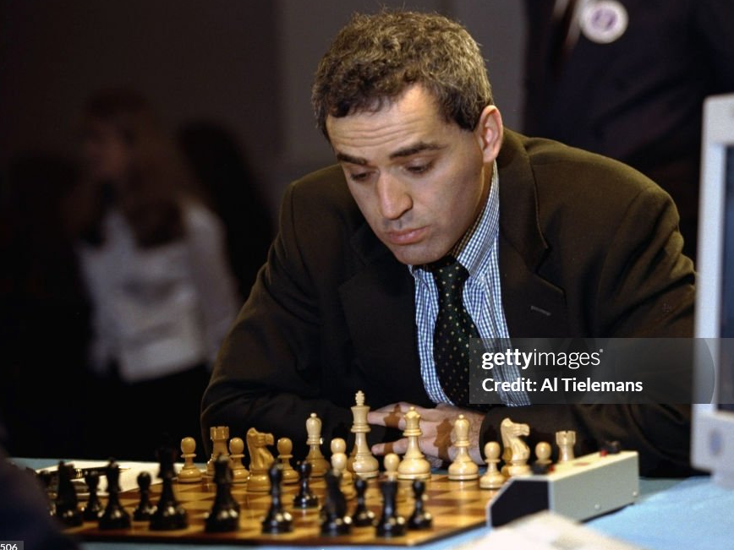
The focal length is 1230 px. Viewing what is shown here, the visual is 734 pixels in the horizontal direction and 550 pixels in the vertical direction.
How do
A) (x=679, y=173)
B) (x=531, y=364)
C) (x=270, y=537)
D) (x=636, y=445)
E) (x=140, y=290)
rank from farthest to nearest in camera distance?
(x=140, y=290) > (x=679, y=173) > (x=531, y=364) > (x=636, y=445) > (x=270, y=537)

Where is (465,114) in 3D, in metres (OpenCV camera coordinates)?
(0.20, -0.33, 2.54)

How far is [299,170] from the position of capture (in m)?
4.90

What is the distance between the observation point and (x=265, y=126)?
4951 mm

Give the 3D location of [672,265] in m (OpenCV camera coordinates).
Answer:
(0.63, -0.02, 2.52)

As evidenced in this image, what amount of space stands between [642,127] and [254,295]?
64.3 inches

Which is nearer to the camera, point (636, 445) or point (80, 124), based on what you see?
point (636, 445)

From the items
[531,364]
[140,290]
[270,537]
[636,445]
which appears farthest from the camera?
[140,290]

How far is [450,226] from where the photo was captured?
8.28 ft

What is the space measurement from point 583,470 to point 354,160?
3.07 feet

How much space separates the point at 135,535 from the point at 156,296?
3059 mm

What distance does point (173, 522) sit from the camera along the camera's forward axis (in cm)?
180

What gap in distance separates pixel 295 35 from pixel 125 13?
803mm

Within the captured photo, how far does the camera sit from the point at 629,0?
390cm

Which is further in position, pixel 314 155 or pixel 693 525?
pixel 314 155

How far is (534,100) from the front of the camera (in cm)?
419

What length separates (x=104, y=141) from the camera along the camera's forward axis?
502cm

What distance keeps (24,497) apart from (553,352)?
157cm

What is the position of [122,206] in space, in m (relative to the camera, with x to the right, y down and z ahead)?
(-0.96, -0.27, 4.84)

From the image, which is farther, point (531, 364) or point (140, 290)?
point (140, 290)

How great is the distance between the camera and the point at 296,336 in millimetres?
2825

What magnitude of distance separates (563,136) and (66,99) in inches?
90.0

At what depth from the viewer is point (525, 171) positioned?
107 inches
